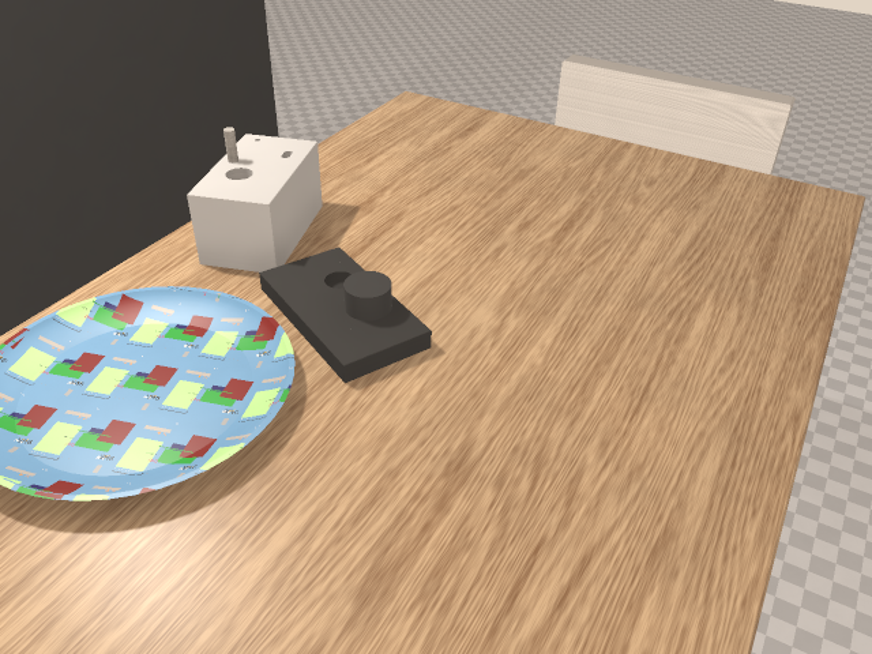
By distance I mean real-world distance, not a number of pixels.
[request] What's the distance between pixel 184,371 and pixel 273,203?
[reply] ~18.6 cm.
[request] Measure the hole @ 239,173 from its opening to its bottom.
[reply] ~1.1 cm.
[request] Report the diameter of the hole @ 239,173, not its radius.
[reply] ~2.7 cm.
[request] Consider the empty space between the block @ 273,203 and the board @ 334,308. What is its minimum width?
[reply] ~1.5 cm.
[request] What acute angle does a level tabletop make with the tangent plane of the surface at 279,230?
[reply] ~90°.
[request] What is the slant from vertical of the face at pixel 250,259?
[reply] ~0°.
